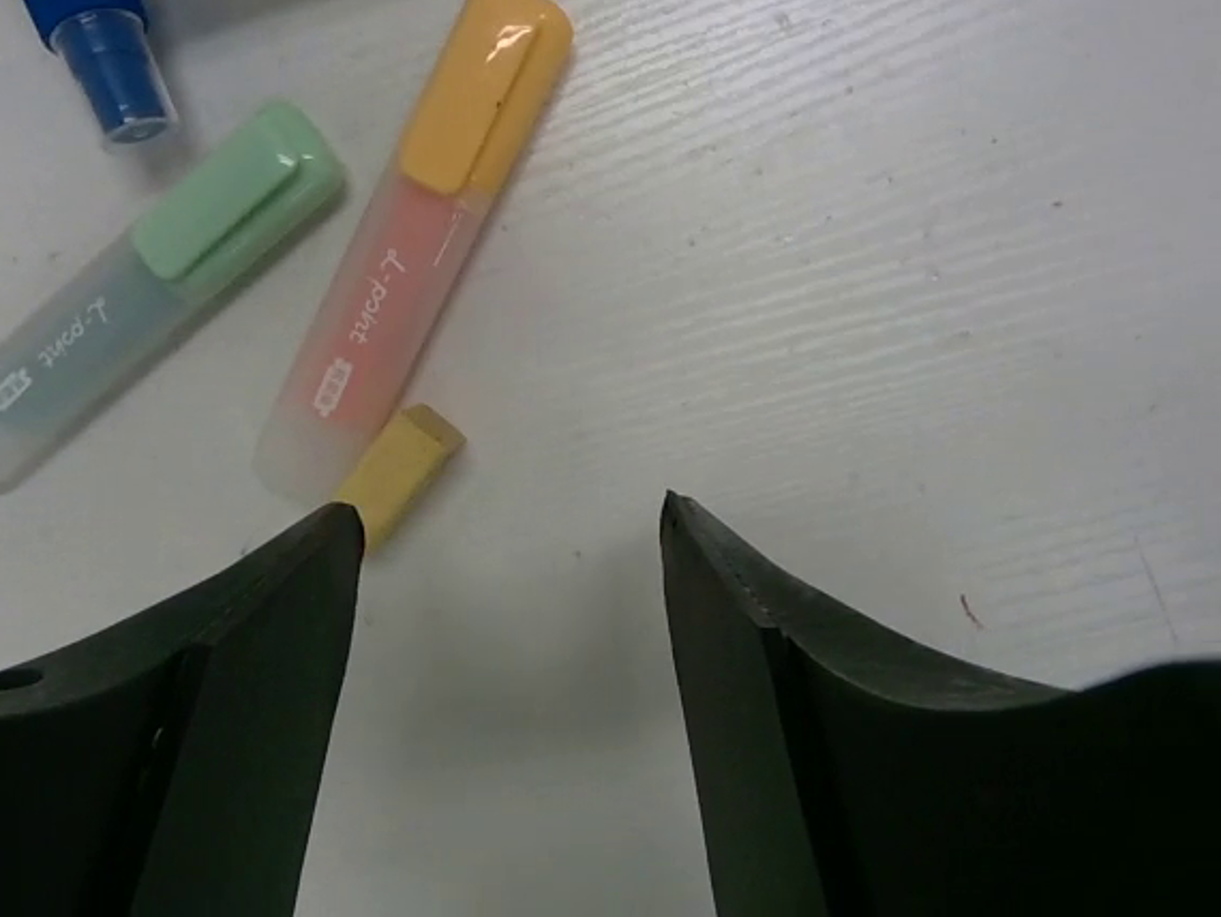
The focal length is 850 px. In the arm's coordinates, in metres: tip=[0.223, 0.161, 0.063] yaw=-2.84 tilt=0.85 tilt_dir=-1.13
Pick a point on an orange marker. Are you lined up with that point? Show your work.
Orange marker: at (495, 76)
Going straight down, the gripper lands at: (544, 489)
Gap right in the image ≈ -0.006 m
Gap up in the image ≈ 0.085 m
Image right, in the arm's axes = (cos(yaw), sin(yaw)) = (cos(-2.84), sin(-2.84)) = (-0.955, -0.297)
Image up, in the arm's axes = (-sin(yaw), cos(yaw)) = (0.297, -0.955)
Move = gap right * image right + gap up * image up = -0.006 * (-0.955, -0.297) + 0.085 * (0.297, -0.955) = (0.031, -0.079) m
Goal = tip + move = (0.223, 0.161) + (0.031, -0.079) = (0.254, 0.082) m
Distance to move = sqrt(0.031^2 + (-0.079)^2) = 0.085 m
Lined up (within 0.02 m)? 0.085 >= 0.02, so no
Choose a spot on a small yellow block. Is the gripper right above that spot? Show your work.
Small yellow block: at (418, 440)
Going straight down, the gripper lands at: (544, 489)
Gap right in the image ≈ -0.023 m
Gap up in the image ≈ 0.012 m
Image right, in the arm's axes = (cos(yaw), sin(yaw)) = (cos(-2.84), sin(-2.84)) = (-0.955, -0.297)
Image up, in the arm's axes = (-sin(yaw), cos(yaw)) = (0.297, -0.955)
Move = gap right * image right + gap up * image up = -0.023 * (-0.955, -0.297) + 0.012 * (0.297, -0.955) = (0.026, -0.005) m
Goal = tip + move = (0.223, 0.161) + (0.026, -0.005) = (0.249, 0.156) m
Distance to move = sqrt(0.026^2 + (-0.005)^2) = 0.026 m
Lined up (within 0.02 m)? 0.026 >= 0.02, so no
